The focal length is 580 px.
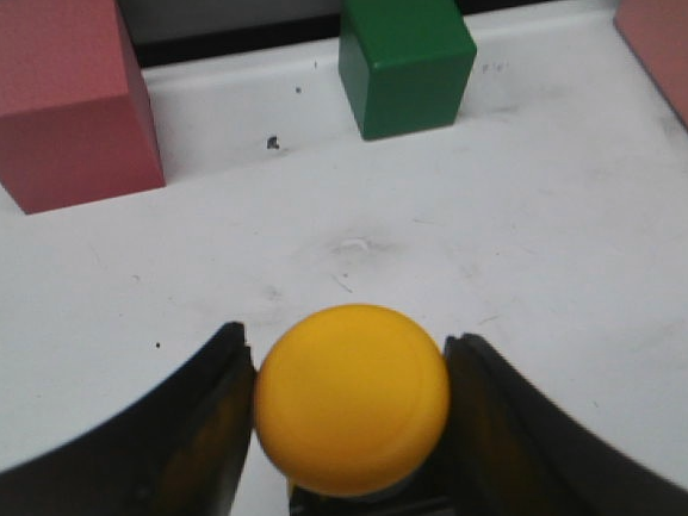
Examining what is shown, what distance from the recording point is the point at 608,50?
12.77 inches

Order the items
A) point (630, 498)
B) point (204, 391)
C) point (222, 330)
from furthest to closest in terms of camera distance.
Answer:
1. point (222, 330)
2. point (204, 391)
3. point (630, 498)

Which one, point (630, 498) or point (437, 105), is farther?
point (437, 105)

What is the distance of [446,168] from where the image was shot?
11.12 inches

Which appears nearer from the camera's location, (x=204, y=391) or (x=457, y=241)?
(x=204, y=391)

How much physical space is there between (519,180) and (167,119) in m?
0.17

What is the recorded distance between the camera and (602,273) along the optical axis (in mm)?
259

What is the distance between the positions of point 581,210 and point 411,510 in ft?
0.64

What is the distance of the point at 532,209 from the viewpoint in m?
0.27

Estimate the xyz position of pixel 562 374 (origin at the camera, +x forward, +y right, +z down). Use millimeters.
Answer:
(237, 88, 47)

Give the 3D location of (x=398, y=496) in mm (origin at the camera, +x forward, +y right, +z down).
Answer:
(122, 11, 49)

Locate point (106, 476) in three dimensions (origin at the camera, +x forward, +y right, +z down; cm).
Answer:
(6.9, -2.7, 2.5)

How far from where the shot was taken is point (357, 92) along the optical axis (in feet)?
0.91

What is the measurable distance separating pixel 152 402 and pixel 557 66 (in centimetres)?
30.0

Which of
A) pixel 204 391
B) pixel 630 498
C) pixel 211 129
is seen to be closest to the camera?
pixel 630 498

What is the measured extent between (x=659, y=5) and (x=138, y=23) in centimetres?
25.9

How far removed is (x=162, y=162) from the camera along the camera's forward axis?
0.28 m

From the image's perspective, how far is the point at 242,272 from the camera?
0.825ft

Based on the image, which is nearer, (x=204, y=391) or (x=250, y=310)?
(x=204, y=391)

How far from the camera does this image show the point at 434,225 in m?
0.27

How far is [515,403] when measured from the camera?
0.09m

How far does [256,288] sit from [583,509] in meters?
0.19

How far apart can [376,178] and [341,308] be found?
0.17 meters
